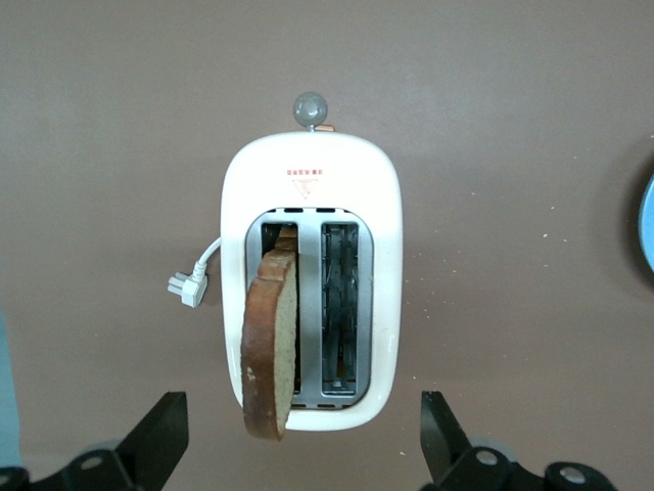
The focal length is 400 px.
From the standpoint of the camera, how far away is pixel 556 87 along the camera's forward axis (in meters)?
0.397

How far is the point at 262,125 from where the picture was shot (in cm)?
41.3

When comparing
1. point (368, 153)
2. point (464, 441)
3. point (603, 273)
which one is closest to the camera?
point (464, 441)

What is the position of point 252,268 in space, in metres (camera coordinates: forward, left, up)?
(0.277, 0.054, -0.013)

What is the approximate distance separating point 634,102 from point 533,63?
0.109 m

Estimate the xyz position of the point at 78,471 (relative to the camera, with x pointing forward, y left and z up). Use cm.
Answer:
(10.0, 6.4, -5.6)

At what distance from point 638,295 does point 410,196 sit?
0.274 meters

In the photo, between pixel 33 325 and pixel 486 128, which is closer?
pixel 486 128

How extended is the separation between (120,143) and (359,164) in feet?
0.984

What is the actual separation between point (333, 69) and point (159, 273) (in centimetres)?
29.1

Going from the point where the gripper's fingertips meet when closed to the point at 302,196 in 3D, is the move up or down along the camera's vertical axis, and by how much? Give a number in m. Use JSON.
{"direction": "up", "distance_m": 0.097}

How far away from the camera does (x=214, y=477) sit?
49.1cm

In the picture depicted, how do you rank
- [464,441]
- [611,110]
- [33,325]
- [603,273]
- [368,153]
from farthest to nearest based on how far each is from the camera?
[33,325]
[603,273]
[611,110]
[368,153]
[464,441]

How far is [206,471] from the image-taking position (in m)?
0.490

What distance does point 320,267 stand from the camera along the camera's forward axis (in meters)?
0.279

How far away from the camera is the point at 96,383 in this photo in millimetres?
474

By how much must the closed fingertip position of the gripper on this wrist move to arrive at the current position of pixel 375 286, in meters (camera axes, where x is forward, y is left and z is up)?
(0.110, -0.042, 0.037)

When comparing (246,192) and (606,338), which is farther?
(606,338)

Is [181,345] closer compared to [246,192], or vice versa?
[246,192]

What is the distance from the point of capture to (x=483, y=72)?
0.396m

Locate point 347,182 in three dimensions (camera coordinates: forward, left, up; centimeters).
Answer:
(26.0, -1.2, 4.4)

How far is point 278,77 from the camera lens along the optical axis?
1.326ft

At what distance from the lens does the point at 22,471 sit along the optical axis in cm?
10.1

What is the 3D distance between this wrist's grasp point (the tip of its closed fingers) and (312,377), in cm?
13.5

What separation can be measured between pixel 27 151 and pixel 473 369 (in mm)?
552

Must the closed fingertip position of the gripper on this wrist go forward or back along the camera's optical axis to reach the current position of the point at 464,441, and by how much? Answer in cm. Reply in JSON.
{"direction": "back", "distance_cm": 4.8}

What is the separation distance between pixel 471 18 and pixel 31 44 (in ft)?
1.475
